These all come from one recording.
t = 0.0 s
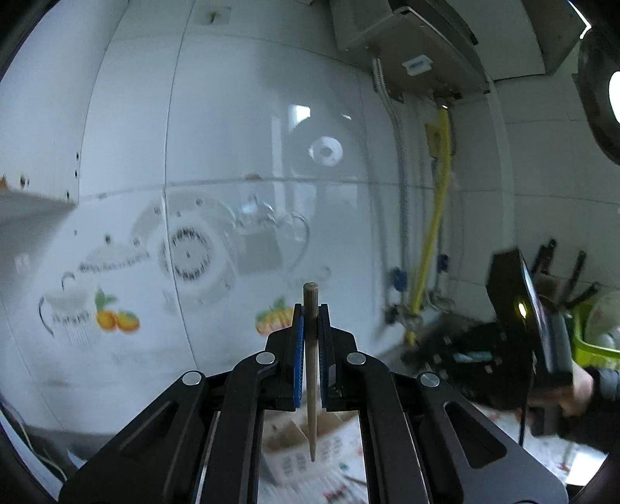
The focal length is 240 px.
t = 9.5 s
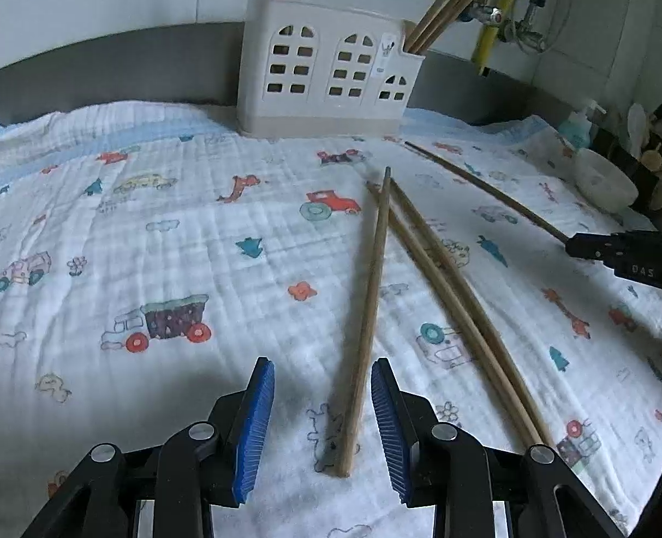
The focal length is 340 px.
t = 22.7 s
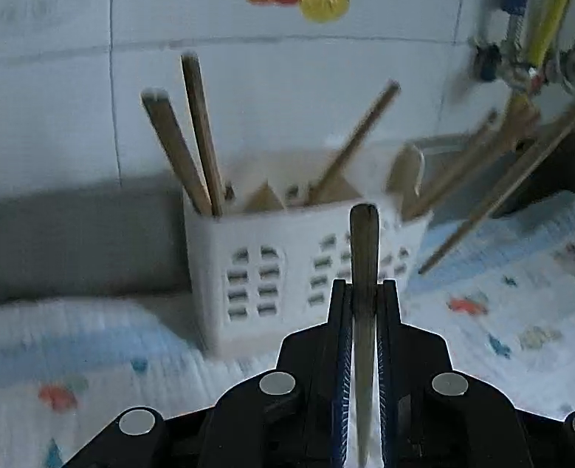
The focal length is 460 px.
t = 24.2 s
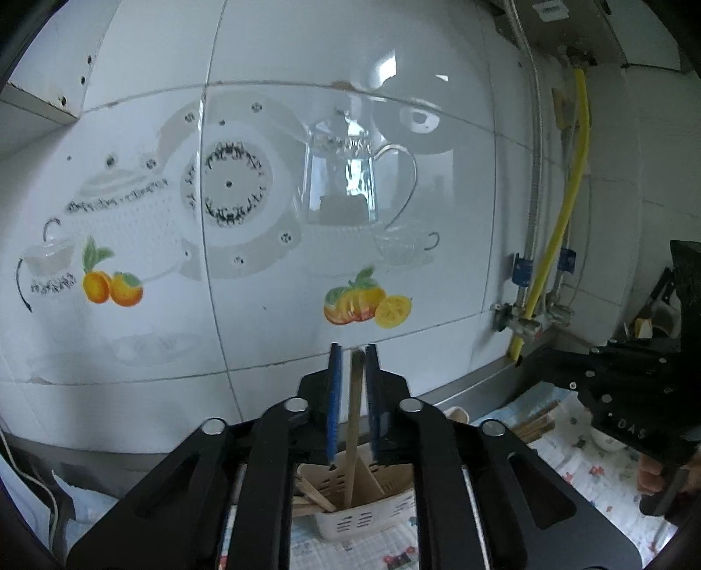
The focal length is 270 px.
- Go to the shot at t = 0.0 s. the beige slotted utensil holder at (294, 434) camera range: 273 mm
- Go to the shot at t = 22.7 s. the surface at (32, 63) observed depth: 281 mm
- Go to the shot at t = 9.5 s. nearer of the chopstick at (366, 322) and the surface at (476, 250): The chopstick at (366, 322)
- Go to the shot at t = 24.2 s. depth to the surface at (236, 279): 207 mm
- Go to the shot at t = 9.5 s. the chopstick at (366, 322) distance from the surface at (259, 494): 96 mm
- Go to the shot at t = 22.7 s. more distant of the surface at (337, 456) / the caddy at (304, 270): The caddy at (304, 270)
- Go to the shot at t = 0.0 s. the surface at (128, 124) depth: 199 mm
